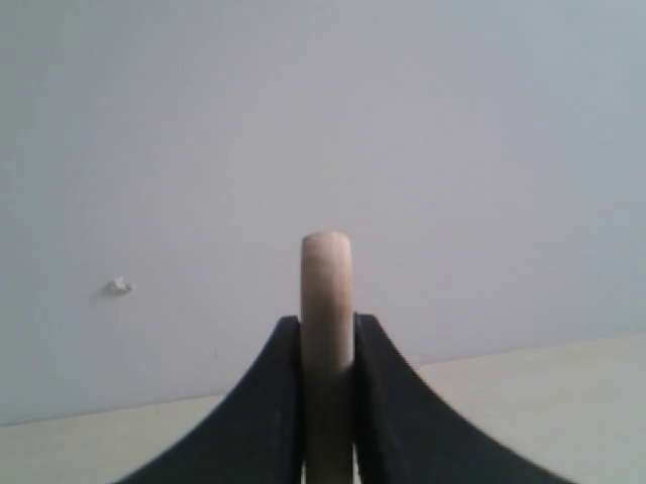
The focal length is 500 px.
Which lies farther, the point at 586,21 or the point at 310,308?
the point at 586,21

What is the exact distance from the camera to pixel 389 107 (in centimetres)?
48.1

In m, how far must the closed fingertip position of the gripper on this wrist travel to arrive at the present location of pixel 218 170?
0.357

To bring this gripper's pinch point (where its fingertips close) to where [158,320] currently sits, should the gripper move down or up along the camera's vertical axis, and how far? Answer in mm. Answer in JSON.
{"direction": "down", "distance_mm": 65}

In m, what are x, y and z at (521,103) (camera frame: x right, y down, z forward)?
(0.206, -0.120, 0.516)

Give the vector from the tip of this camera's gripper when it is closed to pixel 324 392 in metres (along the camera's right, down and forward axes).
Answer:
(-0.001, 0.000, -0.027)

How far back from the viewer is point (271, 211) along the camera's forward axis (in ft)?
1.568

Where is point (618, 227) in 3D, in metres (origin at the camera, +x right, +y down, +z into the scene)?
(0.350, 0.009, 0.592)

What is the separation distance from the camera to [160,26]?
1.339ft

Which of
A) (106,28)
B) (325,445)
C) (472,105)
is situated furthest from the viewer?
(472,105)

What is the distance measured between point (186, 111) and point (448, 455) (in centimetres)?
41.2

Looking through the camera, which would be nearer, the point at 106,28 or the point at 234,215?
the point at 106,28

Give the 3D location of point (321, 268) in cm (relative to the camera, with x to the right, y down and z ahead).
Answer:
(0.0, 0.9, 9.4)

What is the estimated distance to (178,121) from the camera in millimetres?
434

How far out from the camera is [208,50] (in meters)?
0.423

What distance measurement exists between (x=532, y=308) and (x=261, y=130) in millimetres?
381

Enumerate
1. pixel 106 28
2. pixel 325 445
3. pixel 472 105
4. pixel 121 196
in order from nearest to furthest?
pixel 325 445
pixel 106 28
pixel 121 196
pixel 472 105

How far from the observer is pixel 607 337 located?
2.064 ft

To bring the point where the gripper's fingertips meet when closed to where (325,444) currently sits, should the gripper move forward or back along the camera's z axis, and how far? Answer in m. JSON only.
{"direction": "back", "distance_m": 0.027}

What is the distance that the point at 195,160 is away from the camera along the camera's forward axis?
447 millimetres

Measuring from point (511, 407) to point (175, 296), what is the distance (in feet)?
1.126

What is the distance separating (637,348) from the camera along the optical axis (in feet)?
1.968

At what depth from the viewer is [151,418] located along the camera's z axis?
474 mm

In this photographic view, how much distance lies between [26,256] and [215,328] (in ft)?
0.584

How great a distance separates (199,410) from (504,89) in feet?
1.443

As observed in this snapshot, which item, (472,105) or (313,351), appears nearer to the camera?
(313,351)

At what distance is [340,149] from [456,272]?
0.196 meters
